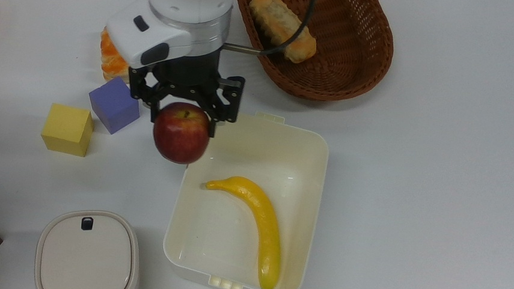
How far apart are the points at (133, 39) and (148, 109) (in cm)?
18.9
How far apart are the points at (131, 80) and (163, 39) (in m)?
0.15
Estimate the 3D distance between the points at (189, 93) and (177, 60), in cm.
7.2
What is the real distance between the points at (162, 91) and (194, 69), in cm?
8.4
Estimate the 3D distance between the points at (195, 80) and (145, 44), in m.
0.09
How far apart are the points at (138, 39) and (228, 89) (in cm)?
15.0
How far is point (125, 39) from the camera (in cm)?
53.8
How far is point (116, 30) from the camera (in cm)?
54.6
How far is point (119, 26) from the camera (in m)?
0.55
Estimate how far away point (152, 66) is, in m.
0.65
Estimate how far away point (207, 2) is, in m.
0.51
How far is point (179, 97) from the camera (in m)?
0.67
